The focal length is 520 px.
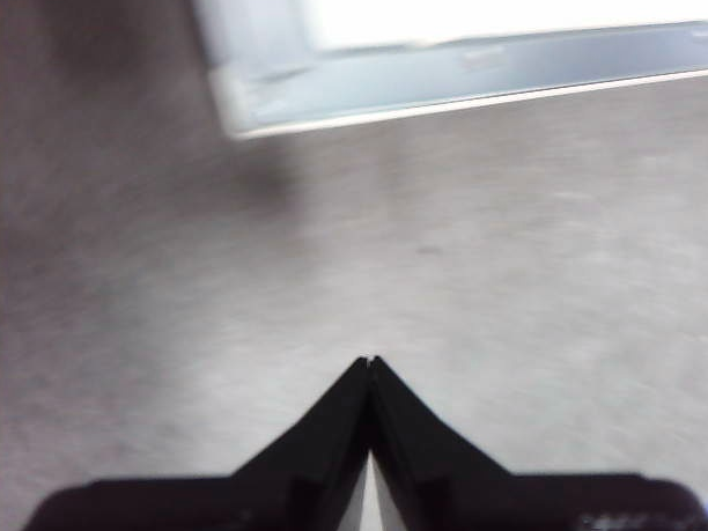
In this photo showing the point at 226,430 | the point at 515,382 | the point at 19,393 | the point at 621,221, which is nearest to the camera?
the point at 19,393

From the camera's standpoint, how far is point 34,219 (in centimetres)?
16.0

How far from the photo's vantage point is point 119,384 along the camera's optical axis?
0.555 ft

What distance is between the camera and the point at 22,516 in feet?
0.522

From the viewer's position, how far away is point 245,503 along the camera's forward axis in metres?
0.054

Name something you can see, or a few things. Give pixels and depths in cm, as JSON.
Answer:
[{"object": "door", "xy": [476, 76], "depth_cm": 16.8}]

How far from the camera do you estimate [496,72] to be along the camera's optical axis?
0.171m

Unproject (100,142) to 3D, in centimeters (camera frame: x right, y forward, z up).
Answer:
(-7.9, 16.6, 3.8)

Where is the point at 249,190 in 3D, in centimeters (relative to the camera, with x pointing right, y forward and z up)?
(-3.6, 18.4, 2.6)

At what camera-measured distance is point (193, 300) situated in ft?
0.582

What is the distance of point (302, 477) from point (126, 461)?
117 mm

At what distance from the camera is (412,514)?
0.245 ft

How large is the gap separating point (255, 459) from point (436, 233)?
0.145m

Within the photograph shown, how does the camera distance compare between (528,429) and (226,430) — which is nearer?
(226,430)

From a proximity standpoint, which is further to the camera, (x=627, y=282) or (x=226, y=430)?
(x=627, y=282)

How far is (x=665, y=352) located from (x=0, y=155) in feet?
0.969

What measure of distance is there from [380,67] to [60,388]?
0.447ft

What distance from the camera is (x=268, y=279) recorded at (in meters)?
0.187
